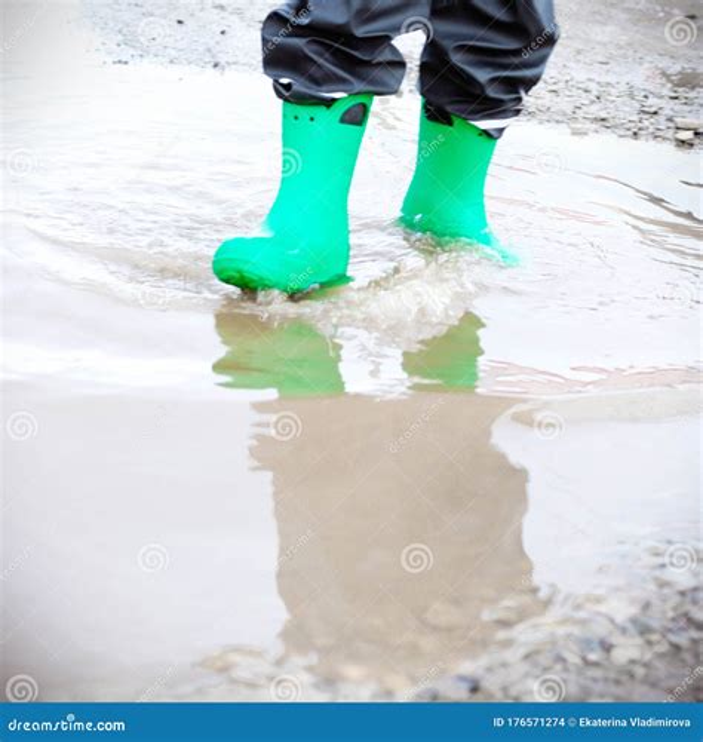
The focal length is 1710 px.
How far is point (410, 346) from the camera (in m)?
1.612
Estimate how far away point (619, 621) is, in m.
1.226
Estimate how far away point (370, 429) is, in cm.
142.8
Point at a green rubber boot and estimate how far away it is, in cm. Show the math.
Position in the image: (304, 204)
Endpoints: (269, 288), (350, 95)
Apparent size = √((350 − 269)² + (288 − 95)²) = 209 px
True size ≈ 21.0 cm
Depth = focal length × true size / apparent size = 1710 × 21.0 / 209 = 171.8 cm
